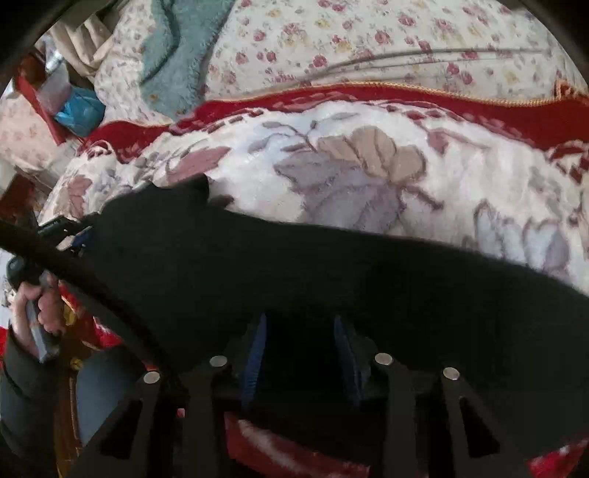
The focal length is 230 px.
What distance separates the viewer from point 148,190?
17.5 centimetres

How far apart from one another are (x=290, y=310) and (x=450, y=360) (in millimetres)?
89

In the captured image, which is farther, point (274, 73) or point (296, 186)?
point (274, 73)

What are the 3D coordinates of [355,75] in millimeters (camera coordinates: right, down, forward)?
(97, -303, 271)

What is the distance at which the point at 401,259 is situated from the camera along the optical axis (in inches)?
4.32

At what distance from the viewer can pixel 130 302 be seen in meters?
0.125

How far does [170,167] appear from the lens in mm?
261

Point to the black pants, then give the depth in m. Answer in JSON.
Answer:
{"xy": [294, 272], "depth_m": 0.118}

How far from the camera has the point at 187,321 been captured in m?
0.117

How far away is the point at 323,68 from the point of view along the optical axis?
276 mm

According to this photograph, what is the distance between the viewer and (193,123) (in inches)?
13.53

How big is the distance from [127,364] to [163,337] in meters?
0.107

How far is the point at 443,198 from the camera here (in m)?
0.128

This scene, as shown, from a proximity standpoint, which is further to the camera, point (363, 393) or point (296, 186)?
point (296, 186)

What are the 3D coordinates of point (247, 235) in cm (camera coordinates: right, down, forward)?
(-2.8, -1.5, 13.1)

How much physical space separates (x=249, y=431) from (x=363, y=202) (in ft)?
0.542

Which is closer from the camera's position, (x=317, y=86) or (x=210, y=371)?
(x=210, y=371)

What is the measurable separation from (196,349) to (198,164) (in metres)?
0.214
